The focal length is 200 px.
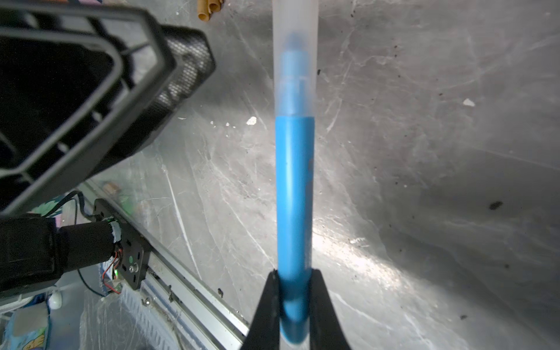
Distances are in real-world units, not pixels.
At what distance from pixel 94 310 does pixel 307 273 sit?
0.531 meters

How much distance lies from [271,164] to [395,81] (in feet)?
0.399

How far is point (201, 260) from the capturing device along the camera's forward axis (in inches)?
9.55

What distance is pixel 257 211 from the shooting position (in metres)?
0.201

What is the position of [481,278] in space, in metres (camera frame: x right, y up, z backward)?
(0.114, -0.062, -0.119)

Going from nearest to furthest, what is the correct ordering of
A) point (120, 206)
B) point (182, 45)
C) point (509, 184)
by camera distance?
point (182, 45) < point (509, 184) < point (120, 206)

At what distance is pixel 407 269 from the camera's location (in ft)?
0.451

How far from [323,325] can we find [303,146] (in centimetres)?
5.5

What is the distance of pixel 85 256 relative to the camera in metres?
0.288

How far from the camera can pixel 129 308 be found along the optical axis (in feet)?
1.029

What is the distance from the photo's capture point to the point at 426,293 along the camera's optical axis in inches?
5.21

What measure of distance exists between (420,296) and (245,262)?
156 mm

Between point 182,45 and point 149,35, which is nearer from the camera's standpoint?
point 149,35

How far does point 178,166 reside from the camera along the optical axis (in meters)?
0.271

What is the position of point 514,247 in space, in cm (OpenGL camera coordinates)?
(12.7, -4.3, -11.3)

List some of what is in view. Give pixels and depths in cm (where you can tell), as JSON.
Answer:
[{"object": "blue pen", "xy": [294, 187]}, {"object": "frosted cap", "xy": [295, 60], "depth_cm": 6.2}]

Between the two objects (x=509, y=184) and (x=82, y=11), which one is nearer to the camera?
(x=82, y=11)

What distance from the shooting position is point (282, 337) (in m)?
0.185
